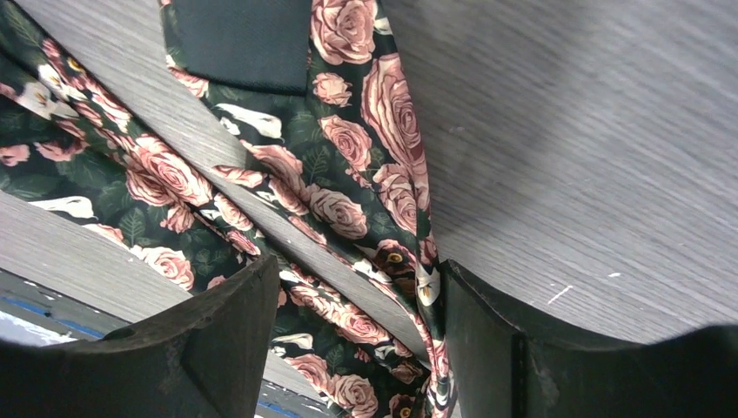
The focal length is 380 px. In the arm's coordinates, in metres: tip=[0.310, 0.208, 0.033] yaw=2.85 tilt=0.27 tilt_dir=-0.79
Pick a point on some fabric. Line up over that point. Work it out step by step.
Fabric: pixel (334, 170)
Going straight down, the gripper lands at: (365, 233)
Offset right in the picture ≈ -0.013 m
Offset up in the picture ≈ 0.029 m
Picture right, in the arm's axes = (cos(yaw), sin(yaw)) = (cos(2.85), sin(2.85)) = (-0.958, 0.287)
Picture up, in the arm's axes = (-sin(yaw), cos(yaw)) = (-0.287, -0.958)
Move = offset right × picture right + offset up × picture up = -0.013 × (-0.958, 0.287) + 0.029 × (-0.287, -0.958) = (0.004, -0.032) m
Goal = tip + move = (0.310, 0.208) + (0.004, -0.032) = (0.314, 0.176) m
Length of the move = √(0.004² + (-0.032)²) = 0.032 m
Already lined up (within 0.02 m)? 0.032 ≥ 0.02, so no
